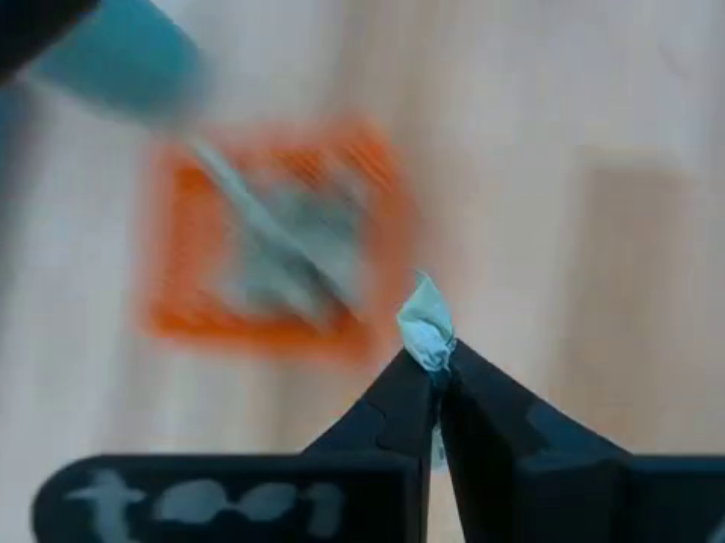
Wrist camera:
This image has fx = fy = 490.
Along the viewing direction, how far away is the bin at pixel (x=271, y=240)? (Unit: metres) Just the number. 0.271
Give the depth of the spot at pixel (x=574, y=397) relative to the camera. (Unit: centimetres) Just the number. 22.4
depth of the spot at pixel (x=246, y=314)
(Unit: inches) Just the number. 10.5
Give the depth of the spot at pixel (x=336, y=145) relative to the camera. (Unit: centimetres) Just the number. 26.4
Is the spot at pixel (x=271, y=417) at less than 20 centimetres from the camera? no
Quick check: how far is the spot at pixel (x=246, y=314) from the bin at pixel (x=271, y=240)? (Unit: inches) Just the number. 1.6
